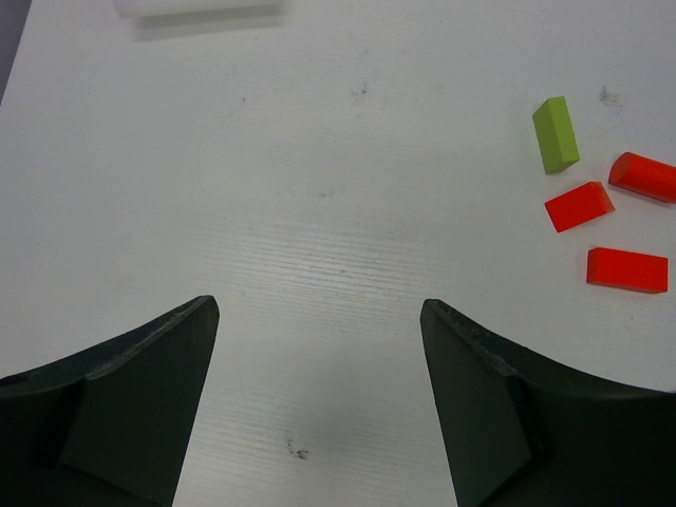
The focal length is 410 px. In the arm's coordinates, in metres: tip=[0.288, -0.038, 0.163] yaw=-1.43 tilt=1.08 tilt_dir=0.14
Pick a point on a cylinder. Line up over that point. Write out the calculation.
Cylinder: at (646, 176)
Going straight down, the gripper lands at: (324, 324)
Error right in the image ≈ 0.228 m
Error up in the image ≈ 0.103 m
Image right, in the arm's axes = (cos(yaw), sin(yaw)) = (cos(-1.43), sin(-1.43)) = (0.140, -0.990)
Image up, in the arm's axes = (-sin(yaw), cos(yaw)) = (0.990, 0.140)
Move = error right · image right + error up · image up = 0.228 · (0.140, -0.990) + 0.103 · (0.990, 0.140) = (0.134, -0.211) m
Target = tip + move = (0.288, -0.038) + (0.134, -0.211) = (0.422, -0.249) m
Length of the move = √(0.134² + (-0.211)²) = 0.250 m
Lined up before moving (within 0.02 m)? 0.250 ≥ 0.02, so no
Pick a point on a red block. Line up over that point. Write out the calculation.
Red block: at (611, 268)
Going straight down, the gripper lands at: (324, 324)
Error right in the image ≈ 0.202 m
Error up in the image ≈ 0.039 m
Image right, in the arm's axes = (cos(yaw), sin(yaw)) = (cos(-1.43), sin(-1.43)) = (0.140, -0.990)
Image up, in the arm's axes = (-sin(yaw), cos(yaw)) = (0.990, 0.140)
Move = error right · image right + error up · image up = 0.202 · (0.140, -0.990) + 0.039 · (0.990, 0.140) = (0.067, -0.195) m
Target = tip + move = (0.288, -0.038) + (0.067, -0.195) = (0.355, -0.233) m
Length of the move = √(0.067² + (-0.195)²) = 0.206 m
Lined up before moving (within 0.02 m)? 0.206 ≥ 0.02, so no
